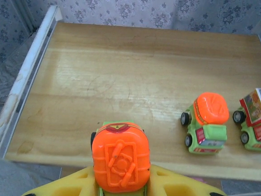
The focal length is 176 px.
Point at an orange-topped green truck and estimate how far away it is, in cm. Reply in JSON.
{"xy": [120, 167], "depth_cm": 7.2}
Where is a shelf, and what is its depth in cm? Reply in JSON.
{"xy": [111, 85], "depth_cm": 20.2}
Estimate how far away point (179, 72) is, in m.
0.213
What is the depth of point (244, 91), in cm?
20.1
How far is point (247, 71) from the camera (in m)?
0.216
